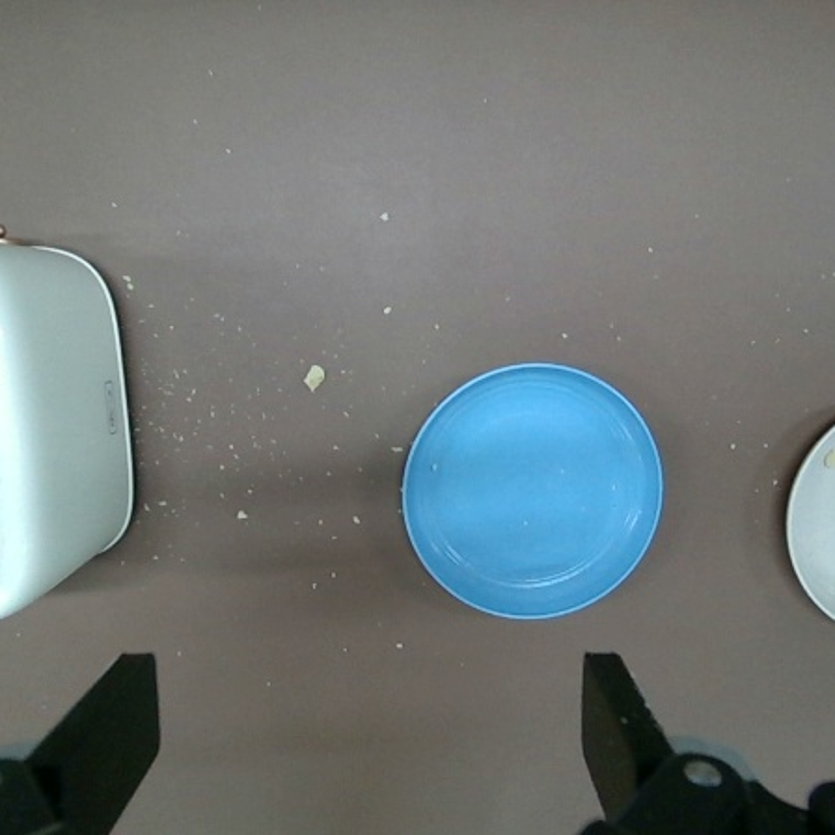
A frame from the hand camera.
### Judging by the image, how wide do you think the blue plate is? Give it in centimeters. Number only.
19.7

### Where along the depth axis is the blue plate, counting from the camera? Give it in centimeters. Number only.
56.4

